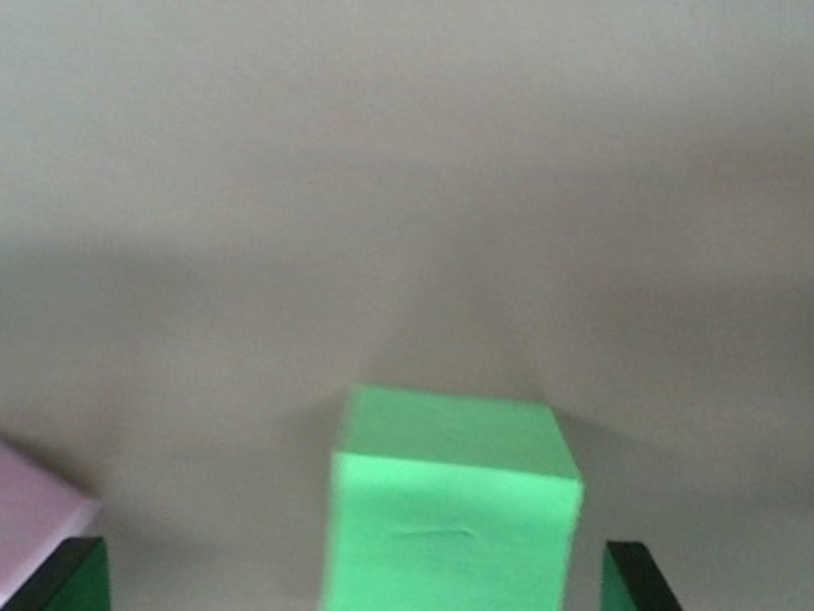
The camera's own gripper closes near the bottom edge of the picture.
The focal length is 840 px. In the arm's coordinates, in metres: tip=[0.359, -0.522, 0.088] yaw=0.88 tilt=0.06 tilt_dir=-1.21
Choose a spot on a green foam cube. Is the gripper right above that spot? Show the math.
Green foam cube: pixel (453, 538)
Spot straight below the gripper: (371, 495)
Error right in the picture ≈ 0.021 m
Error up in the picture ≈ -0.011 m
Picture right, in the arm's axes = (cos(yaw), sin(yaw)) = (cos(0.88), sin(0.88)) = (0.637, 0.771)
Picture up, in the arm's axes = (-sin(yaw), cos(yaw)) = (-0.771, 0.637)
Move = error right × picture right + error up × picture up = 0.021 × (0.637, 0.771) + (-0.011) × (-0.771, 0.637) = (0.022, 0.009) m
Target = tip + move = (0.359, -0.522) + (0.022, 0.009) = (0.381, -0.513) m
Length of the move = √(0.022² + 0.009²) = 0.024 m
Lined up (within 0.02 m)? 0.024 ≥ 0.02, so no
